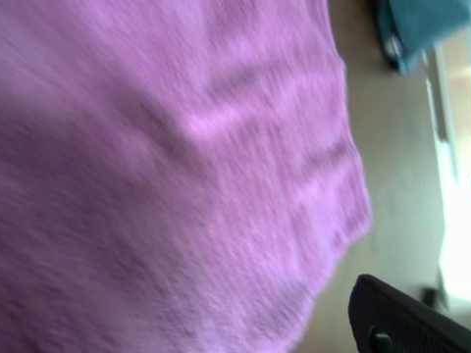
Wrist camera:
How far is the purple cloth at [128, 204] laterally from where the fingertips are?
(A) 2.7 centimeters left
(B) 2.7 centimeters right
(A)
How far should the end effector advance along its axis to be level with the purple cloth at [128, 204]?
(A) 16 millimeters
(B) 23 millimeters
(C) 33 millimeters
(C)
